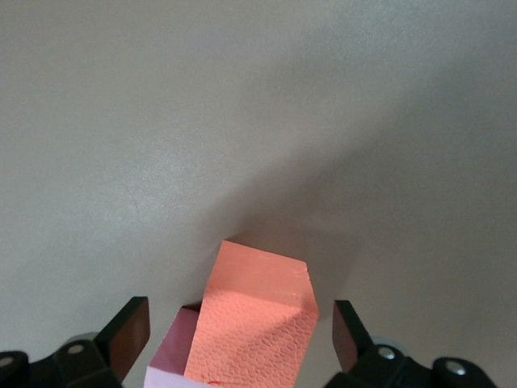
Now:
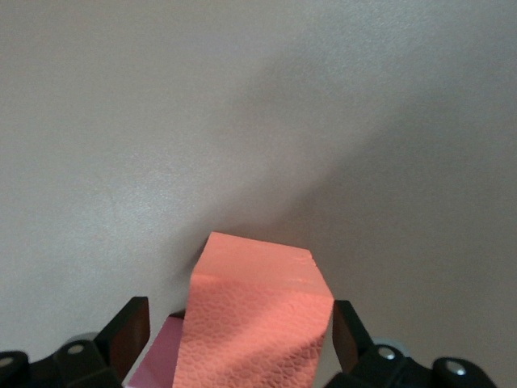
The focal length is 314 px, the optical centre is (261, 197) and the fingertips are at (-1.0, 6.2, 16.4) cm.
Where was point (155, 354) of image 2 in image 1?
[171, 340]
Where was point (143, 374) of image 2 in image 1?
[161, 356]
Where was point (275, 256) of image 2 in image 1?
[276, 268]
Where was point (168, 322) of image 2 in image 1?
[181, 313]
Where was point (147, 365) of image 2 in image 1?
[164, 349]
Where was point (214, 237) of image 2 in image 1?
[225, 246]
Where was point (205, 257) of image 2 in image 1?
[216, 267]
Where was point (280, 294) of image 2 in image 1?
[275, 306]
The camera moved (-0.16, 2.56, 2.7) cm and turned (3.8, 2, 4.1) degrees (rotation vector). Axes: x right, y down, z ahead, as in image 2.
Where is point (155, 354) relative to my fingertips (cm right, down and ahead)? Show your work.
Match in image 1: (171, 340)
Lens distortion: small
Corrected for the turn = (171, 340) rotated by (-3.8, -2, -4.1) degrees = (167, 374)
Disparity in y = 374 − 354 = 20 px
Pixels from centre = 374 − 197 = 177 px
Depth = (focal length × move down − pixels from centre × move ahead) ÷ disparity = (314 × 2.56 − 177 × 2.7) ÷ 20 = (803.84 − 477.9) ÷ 20 = 325.94 ÷ 20 = 16.3 cm
Right of the camera = (x − centre x) × depth ÷ focal length = (155 − 261) × 16.3 ÷ 314 = -5.5 cm
Down from the camera = (y − centre y) × depth ÷ focal length = (354 − 197) × 16.3 ÷ 314 = 8.2 cm
From the fingertips = (right, down, depth) − fingertips = (-5.5, 8.2, 16.3) − (-1.0, 6.2, 16.4) = (-4.5, 2.0, -0.1) cm
Between the fingers? no
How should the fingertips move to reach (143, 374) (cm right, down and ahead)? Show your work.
Match in image 1: (161, 356)
Lens distortion: small
Corrected for the turn = (161, 356) rotated by (-3.8, -2, -4.1) degrees = (158, 393)
Disparity in y = 393 − 374 = 19 px
Pixels from centre = 393 − 197 = 196 px
Depth = (focal length × move down − pixels from centre × move ahead) ÷ disparity = (314 × 2.56 − 196 × 2.7) ÷ 19 = (803.84 − 529.2) ÷ 19 = 274.64 ÷ 19 = 14.5 cm
Right of the camera = (x − centre x) × depth ÷ focal length = (143 − 261) × 14.5 ÷ 314 = -5.4 cm
Down from the camera = (y − centre y) × depth ÷ focal length = (374 − 197) × 14.5 ÷ 314 = 8.2 cm
From the fingertips = (right, down, depth) − fingertips = (-5.4, 8.2, 14.5) − (-1.0, 6.2, 16.4) = (-4.4, 2.0, -1.9) cm
Between the fingers? maybe
